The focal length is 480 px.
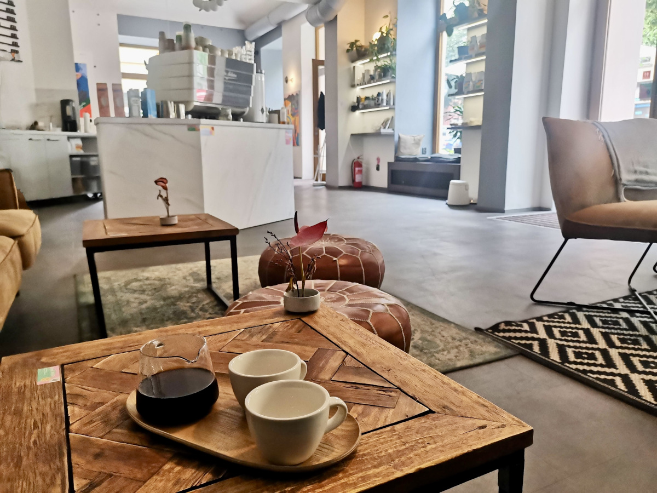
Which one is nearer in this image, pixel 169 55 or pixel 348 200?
pixel 169 55

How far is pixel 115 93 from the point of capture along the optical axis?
10047mm

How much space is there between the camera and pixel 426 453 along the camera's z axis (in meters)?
0.56

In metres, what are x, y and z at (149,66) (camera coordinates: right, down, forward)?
(-1.79, -1.80, 4.79)

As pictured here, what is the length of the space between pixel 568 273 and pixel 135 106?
374cm

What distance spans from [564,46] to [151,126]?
14.1 ft

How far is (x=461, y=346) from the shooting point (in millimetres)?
1822

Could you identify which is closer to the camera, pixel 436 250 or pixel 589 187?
pixel 589 187

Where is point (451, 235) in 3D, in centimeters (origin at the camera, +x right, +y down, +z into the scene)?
(108, -10, 418)

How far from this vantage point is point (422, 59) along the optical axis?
25.5 ft

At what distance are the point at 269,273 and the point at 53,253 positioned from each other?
7.82 ft

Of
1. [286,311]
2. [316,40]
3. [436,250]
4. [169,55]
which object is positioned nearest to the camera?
[286,311]

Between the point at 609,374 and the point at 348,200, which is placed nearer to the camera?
the point at 609,374

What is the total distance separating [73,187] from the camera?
23.7 ft

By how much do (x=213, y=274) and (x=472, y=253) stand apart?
1833 millimetres

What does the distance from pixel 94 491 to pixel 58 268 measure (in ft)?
10.2

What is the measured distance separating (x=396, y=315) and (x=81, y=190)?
719cm

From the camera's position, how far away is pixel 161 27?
35.3 ft

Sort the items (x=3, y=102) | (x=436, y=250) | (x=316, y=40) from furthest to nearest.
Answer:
(x=316, y=40) → (x=3, y=102) → (x=436, y=250)

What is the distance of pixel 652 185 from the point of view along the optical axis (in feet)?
7.49

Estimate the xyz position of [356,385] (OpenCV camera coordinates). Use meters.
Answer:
(0.04, 0.21, 0.72)

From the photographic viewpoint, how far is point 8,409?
674 millimetres

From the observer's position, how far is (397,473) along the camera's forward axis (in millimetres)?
525
